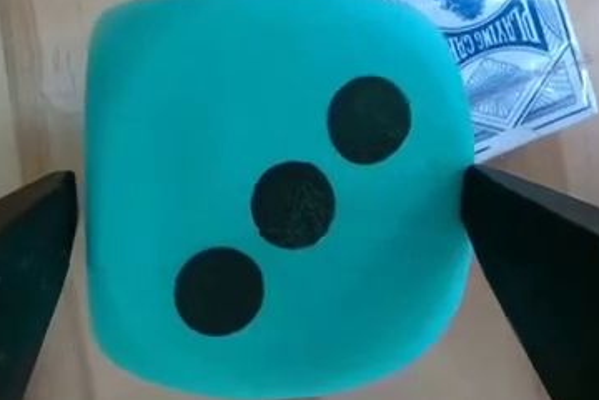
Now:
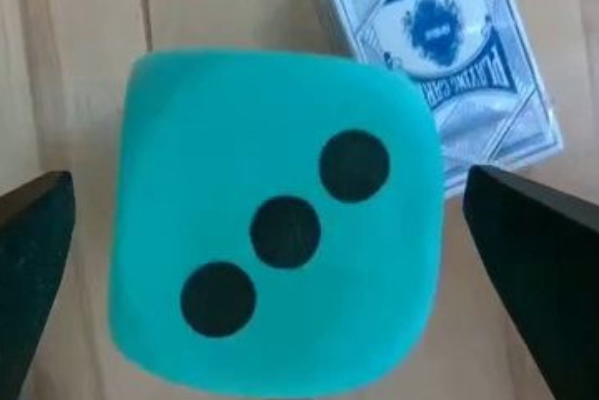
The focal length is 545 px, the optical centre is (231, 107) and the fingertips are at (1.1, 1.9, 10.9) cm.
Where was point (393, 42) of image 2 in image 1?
out of view
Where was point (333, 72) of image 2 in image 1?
[342, 11]
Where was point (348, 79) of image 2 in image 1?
[360, 17]
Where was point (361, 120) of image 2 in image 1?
[377, 66]
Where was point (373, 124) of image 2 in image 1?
[390, 69]
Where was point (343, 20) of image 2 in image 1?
out of view
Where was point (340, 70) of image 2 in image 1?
[350, 8]
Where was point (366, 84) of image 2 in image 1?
[381, 22]
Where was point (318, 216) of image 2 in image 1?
[330, 183]
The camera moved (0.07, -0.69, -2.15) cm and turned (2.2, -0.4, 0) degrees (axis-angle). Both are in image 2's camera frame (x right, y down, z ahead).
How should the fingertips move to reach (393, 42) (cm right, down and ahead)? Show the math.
Match in image 1: out of view, so can't triangulate
Estimated depth ≈ 19.7 cm
Right of the camera = (x − centre x) × depth / focal length = (393 − 231) × 19.7 / 545 = 5.9 cm
Down from the camera = (y − centre y) × depth / focal length = (42 − 107) × 19.7 / 545 = -2.3 cm
From the fingertips = (right, down, depth) − fingertips = (5.9, -2.3, 19.7) − (1.1, 1.9, 10.9) = (4.8, -4.2, 8.8) cm
Between the fingers? no
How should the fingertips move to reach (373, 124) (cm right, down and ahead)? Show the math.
Match in image 1: (390, 69)
Lens distortion: small
Without the rotation = (390, 69) rotated by (-2.2, 0.4, 0) degrees = (394, 90)
Shift in y = 90 − 124 = -34 px
Pixels from centre = 90 − 107 = -17 px
Depth = (focal length × move down − pixels from centre × move ahead) / shift = (545 × (-0.69) − (-17) × (-2.15)) / (-34) = (-376.05 − 36.55) / (-34) = -412.6 / (-34) = 12.1 cm
Right of the camera = (x − centre x) × depth / focal length = (373 − 231) × 12.1 / 545 = 3.2 cm
Down from the camera = (y − centre y) × depth / focal length = (124 − 107) × 12.1 / 545 = 0.4 cm
From the fingertips = (right, down, depth) − fingertips = (3.2, 0.4, 12.1) − (1.1, 1.9, 10.9) = (2.1, -1.5, 1.2) cm
Between the fingers? no
